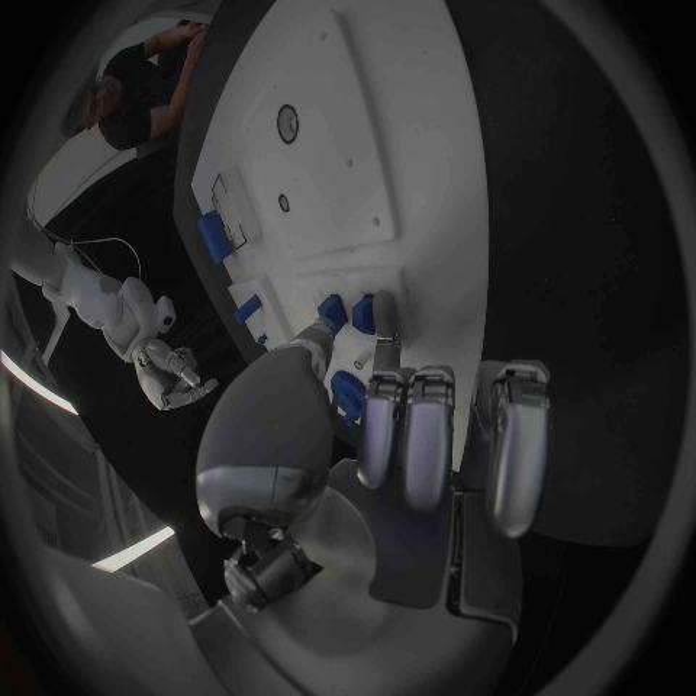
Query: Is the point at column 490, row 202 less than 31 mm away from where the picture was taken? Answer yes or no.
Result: No.
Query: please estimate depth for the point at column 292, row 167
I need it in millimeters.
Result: 113 mm.
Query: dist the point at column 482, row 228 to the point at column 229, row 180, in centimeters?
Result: 22.2 cm.
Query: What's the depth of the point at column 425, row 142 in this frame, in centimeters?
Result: 7.2 cm.
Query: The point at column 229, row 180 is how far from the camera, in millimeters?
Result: 151 mm.
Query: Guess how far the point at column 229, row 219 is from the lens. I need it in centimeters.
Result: 18.6 cm.
